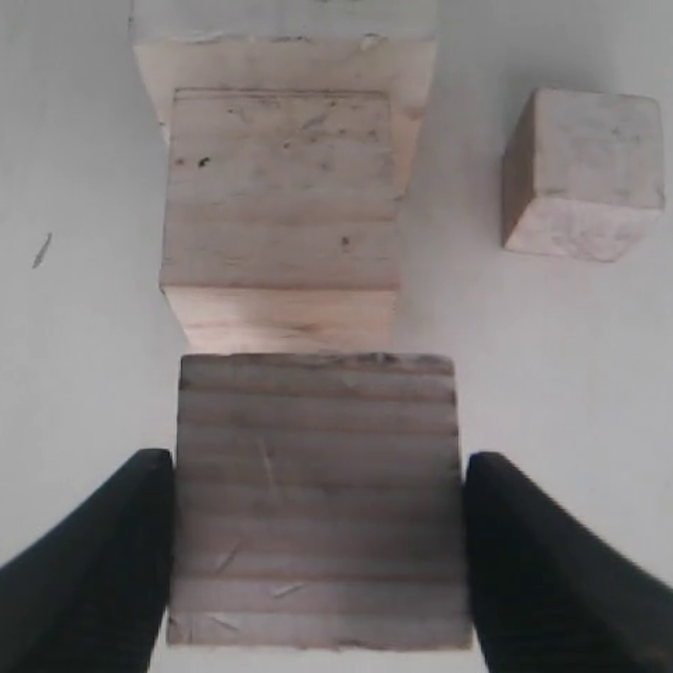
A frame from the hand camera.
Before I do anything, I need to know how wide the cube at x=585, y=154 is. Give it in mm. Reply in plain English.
Around 54mm, I'd say.
